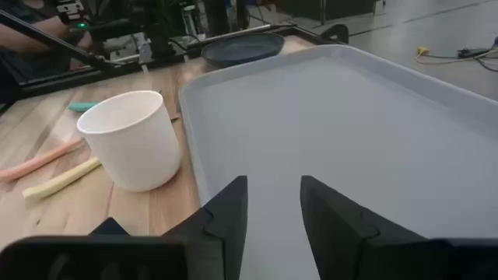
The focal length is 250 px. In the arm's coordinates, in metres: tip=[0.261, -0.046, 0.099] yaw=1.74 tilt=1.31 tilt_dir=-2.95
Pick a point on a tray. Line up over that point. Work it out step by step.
Tray: at (320, 112)
Going straight down, the gripper lands: below the image
Offset right in the image ≈ 0.081 m
Offset up in the image ≈ 0.248 m
Image right, in the arm's axes = (cos(yaw), sin(yaw)) = (cos(1.74), sin(1.74)) = (-0.168, 0.986)
Image up, in the arm's axes = (-sin(yaw), cos(yaw)) = (-0.986, -0.168)
Move = offset right × image right + offset up × image up = 0.081 × (-0.168, 0.986) + 0.248 × (-0.986, -0.168) = (-0.258, 0.038) m
New position = tip + move = (0.261, -0.046) + (-0.258, 0.038) = (0.003, -0.008) m
Length of the move = √((-0.258)² + 0.038²) = 0.261 m
Lined up before the move (within 0.02 m)? 0.261 ≥ 0.02, so no
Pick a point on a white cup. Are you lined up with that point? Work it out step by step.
White cup: at (125, 127)
Going straight down, the gripper lands: below the image
Offset right in the image ≈ -0.130 m
Offset up in the image ≈ 0.119 m
Image right, in the arm's axes = (cos(yaw), sin(yaw)) = (cos(1.74), sin(1.74)) = (-0.168, 0.986)
Image up, in the arm's axes = (-sin(yaw), cos(yaw)) = (-0.986, -0.168)
Move = offset right × image right + offset up × image up = -0.130 × (-0.168, 0.986) + 0.119 × (-0.986, -0.168) = (-0.095, -0.148) m
New position = tip + move = (0.261, -0.046) + (-0.095, -0.148) = (0.166, -0.194) m
Length of the move = √((-0.095)² + (-0.148)²) = 0.176 m
Lined up (within 0.02 m)? 0.176 ≥ 0.02, so no
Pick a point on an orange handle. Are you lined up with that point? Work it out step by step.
Orange handle: at (9, 174)
Going straight down, the gripper lands: below the image
Offset right in the image ≈ -0.345 m
Offset up in the image ≈ 0.167 m
Image right, in the arm's axes = (cos(yaw), sin(yaw)) = (cos(1.74), sin(1.74)) = (-0.168, 0.986)
Image up, in the arm's axes = (-sin(yaw), cos(yaw)) = (-0.986, -0.168)
Move = offset right × image right + offset up × image up = -0.345 × (-0.168, 0.986) + 0.167 × (-0.986, -0.168) = (-0.107, -0.368) m
New position = tip + move = (0.261, -0.046) + (-0.107, -0.368) = (0.154, -0.414) m
Length of the move = √((-0.107)² + (-0.368)²) = 0.383 m
Lined up (within 0.02 m)? 0.383 ≥ 0.02, so no
